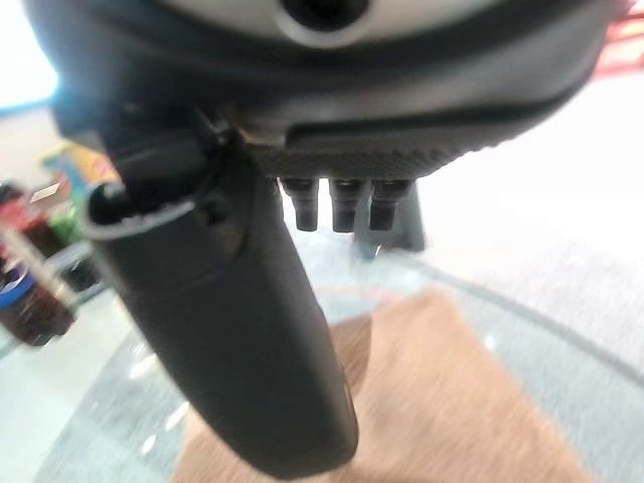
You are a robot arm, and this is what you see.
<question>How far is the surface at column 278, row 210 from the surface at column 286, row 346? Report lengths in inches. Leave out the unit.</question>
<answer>1.2</answer>
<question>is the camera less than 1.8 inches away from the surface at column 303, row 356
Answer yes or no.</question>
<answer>No.</answer>
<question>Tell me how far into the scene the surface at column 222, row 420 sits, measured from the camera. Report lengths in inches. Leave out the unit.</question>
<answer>2.7</answer>
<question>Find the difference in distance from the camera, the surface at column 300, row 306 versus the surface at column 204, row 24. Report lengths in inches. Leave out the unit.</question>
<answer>1.0</answer>
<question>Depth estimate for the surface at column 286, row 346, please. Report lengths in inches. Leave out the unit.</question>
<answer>2.6</answer>
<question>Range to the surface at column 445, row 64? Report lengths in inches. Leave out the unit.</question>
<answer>2.0</answer>
